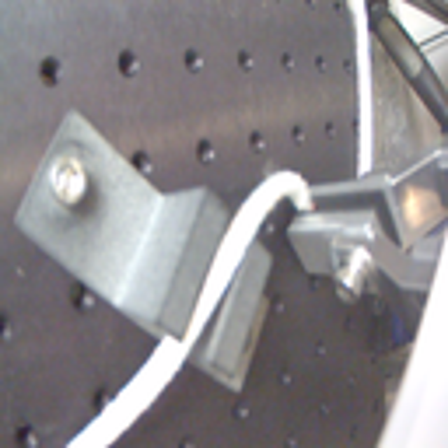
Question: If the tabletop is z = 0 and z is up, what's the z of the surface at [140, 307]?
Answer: roughly 1.8 cm

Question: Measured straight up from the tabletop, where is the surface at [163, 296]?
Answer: roughly 2.7 cm

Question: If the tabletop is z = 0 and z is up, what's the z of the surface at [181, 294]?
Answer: roughly 2.8 cm

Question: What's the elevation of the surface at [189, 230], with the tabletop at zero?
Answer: roughly 2.7 cm

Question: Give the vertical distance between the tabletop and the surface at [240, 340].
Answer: roughly 2.8 cm

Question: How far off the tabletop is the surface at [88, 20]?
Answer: roughly 0.0 cm

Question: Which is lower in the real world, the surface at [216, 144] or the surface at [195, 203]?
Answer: the surface at [216, 144]

